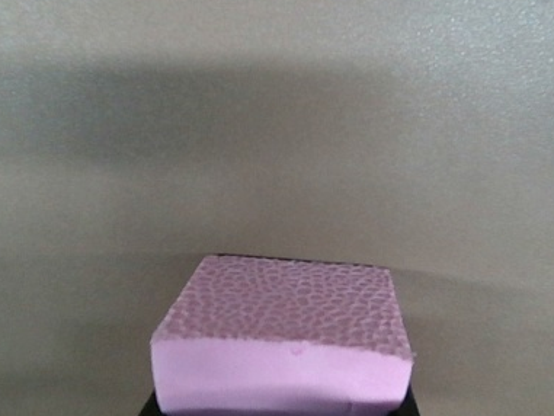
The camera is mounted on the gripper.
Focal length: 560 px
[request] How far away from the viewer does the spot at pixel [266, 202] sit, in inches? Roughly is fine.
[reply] 7 in
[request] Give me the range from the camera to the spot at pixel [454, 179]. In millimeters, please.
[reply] 172 mm
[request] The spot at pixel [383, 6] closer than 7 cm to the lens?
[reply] Nope
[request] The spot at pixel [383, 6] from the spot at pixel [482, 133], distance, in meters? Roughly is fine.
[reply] 0.05 m
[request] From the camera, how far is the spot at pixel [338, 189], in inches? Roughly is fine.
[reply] 7 in
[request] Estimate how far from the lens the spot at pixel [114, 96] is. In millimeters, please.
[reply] 179 mm
